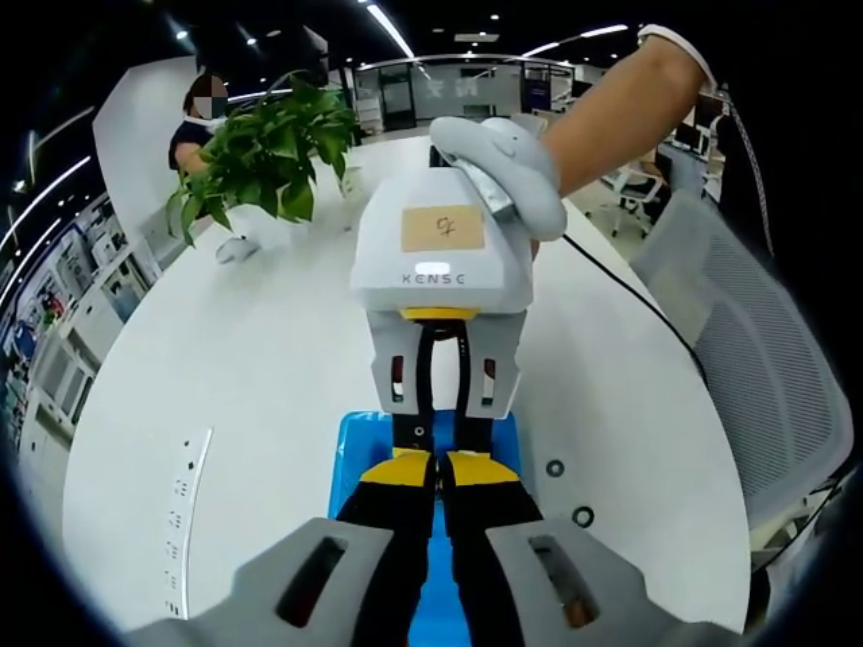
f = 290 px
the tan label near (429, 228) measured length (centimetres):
2.5
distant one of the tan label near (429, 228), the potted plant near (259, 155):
potted plant
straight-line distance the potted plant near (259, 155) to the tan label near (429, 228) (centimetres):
42.8
